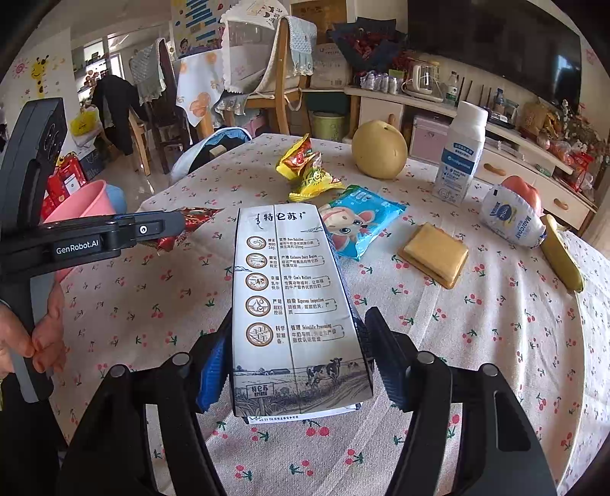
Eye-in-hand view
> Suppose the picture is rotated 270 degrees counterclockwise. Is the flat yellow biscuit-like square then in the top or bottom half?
bottom
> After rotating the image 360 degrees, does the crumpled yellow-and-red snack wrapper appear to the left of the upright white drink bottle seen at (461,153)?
yes
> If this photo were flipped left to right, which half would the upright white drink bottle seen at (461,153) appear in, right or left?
left
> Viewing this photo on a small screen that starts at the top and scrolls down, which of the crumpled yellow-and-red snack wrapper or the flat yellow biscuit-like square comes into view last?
the flat yellow biscuit-like square
